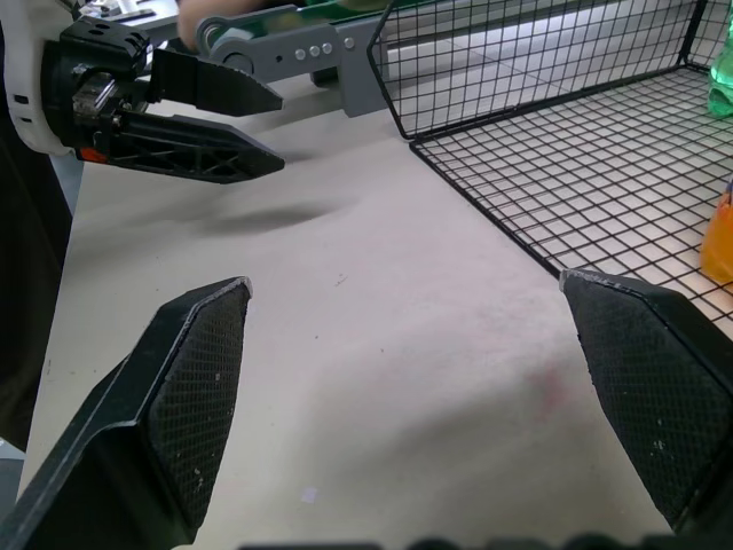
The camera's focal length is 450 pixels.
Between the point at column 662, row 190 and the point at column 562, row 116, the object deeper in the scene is the point at column 562, row 116.
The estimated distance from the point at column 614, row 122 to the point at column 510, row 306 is 20.2 centimetres.
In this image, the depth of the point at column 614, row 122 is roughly 31.3 centimetres.
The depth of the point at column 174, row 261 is 25.1 centimetres.
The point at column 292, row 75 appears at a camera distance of 33.9 centimetres.
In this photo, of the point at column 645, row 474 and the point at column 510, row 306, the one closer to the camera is the point at column 645, row 474.
